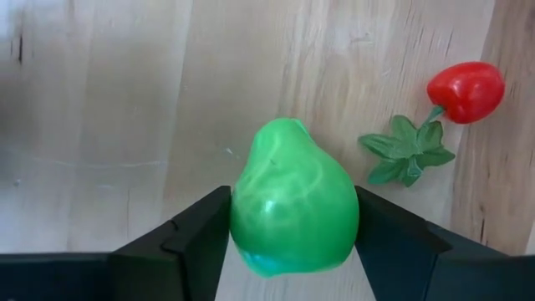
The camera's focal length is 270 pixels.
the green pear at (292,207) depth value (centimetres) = 8
